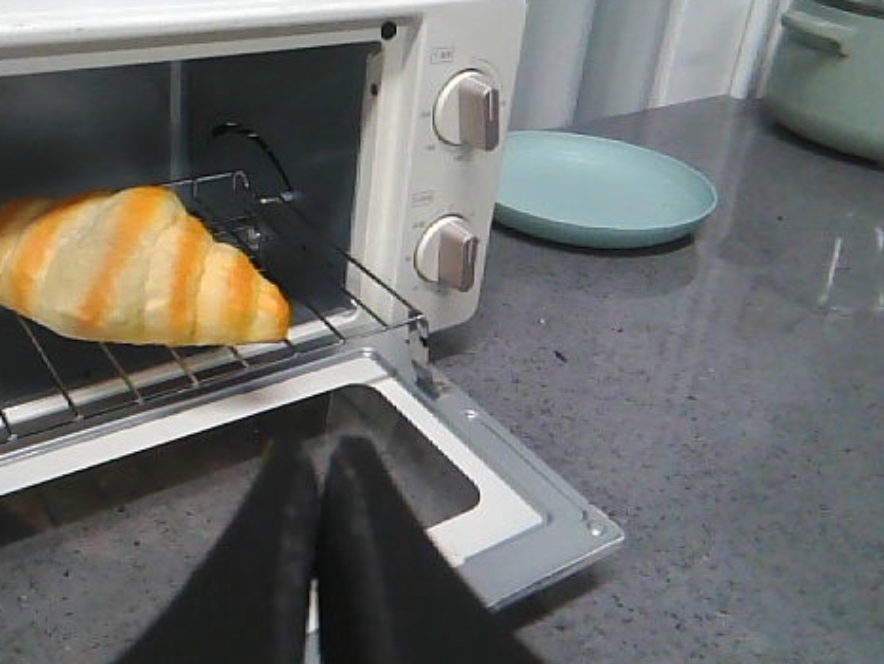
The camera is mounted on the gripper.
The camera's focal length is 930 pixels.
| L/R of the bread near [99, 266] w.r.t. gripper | Left. |
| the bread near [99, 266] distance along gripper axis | 9 inches. |
